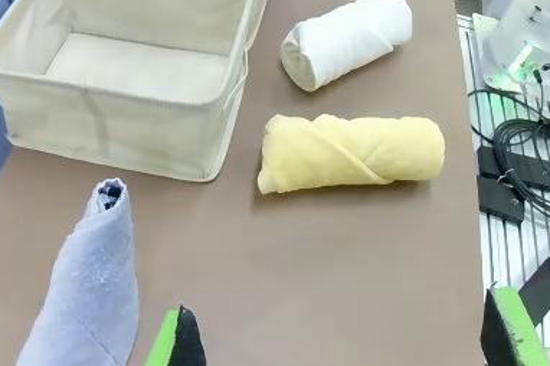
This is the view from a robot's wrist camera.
**Question:** Judging by the image, how wide do you think the yellow roll at (327, 152) is?
**Answer:** 2.9 inches

**Question:** Is the white roll at (334, 43)'s width under 1.9 inches?
**Answer:** No

**Question:** checking depth order, the yellow roll at (327, 152) or the white roll at (334, 43) nearer the camera?
**Answer:** The yellow roll

**Question:** How long is the yellow roll at (327, 152) from one end to the other?
**Answer:** 8.5 inches

